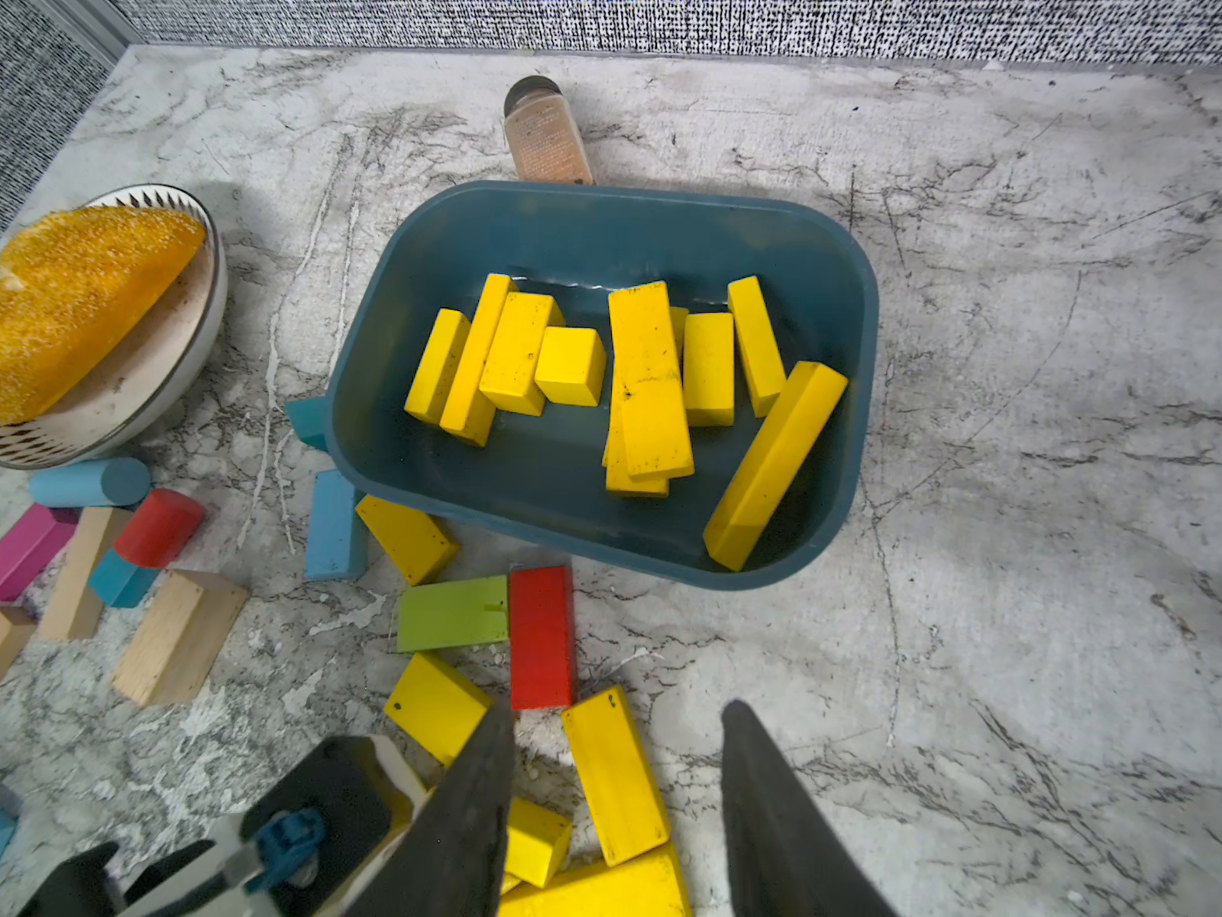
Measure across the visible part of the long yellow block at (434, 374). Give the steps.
Actual size ≈ 6.2 cm
Edges: (420, 420), (455, 310)
Size in the image = √((455 - 420)² + (420 - 310)²) = 115 px
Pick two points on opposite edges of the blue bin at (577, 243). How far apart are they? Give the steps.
Actual size ≈ 24.7 cm
Edges: (363, 296), (867, 426)
Size in the image = √((867 - 363)² + (426 - 296)²) = 520 px
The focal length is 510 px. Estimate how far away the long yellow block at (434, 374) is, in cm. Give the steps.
Distance from the camera = focal length × actual size / size in the image = 510 × 6.2 / 115 = 27.5 cm
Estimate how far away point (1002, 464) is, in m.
0.244
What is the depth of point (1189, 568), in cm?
21.7
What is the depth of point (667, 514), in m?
0.266
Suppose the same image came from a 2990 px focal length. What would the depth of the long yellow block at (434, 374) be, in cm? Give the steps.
Distance from the camera = focal length × actual size / size in the image = 2990 × 6.2 / 115 = 161.2 cm
